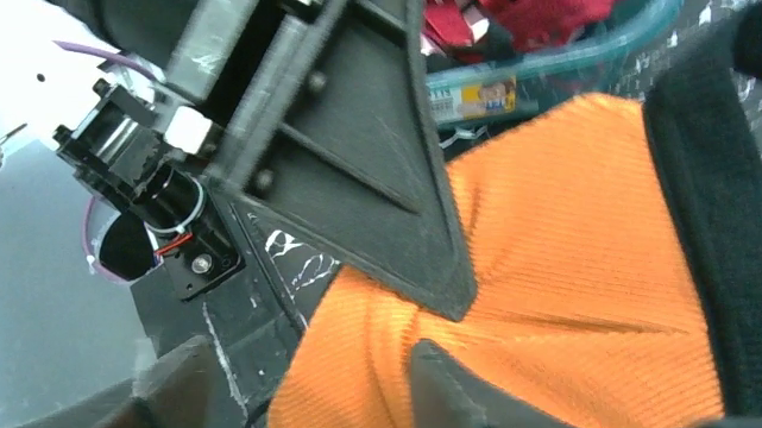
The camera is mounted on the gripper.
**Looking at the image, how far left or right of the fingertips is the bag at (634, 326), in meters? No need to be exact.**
right by 0.08 m

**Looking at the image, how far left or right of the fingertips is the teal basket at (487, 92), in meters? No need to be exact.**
right by 0.13 m

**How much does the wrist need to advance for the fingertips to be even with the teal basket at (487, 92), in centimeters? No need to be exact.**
28 cm

